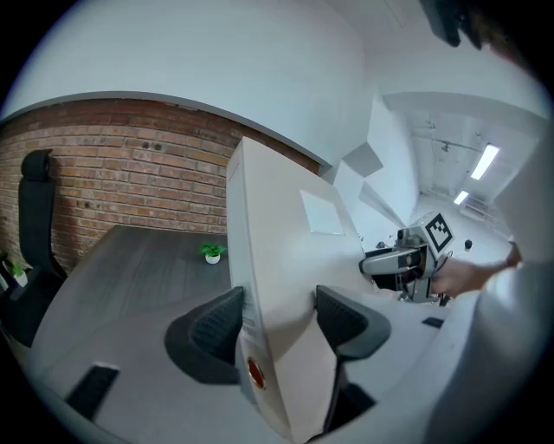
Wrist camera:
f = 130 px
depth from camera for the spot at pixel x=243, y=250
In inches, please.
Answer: 3.6 inches
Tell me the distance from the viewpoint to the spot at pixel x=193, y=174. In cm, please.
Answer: 62.3 centimeters
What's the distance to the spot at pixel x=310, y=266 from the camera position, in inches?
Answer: 4.2 inches
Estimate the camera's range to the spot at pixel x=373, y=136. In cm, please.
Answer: 68.0 centimeters
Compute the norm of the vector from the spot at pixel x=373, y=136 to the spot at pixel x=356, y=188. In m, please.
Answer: 0.452 meters
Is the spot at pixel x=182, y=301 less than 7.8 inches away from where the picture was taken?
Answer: no
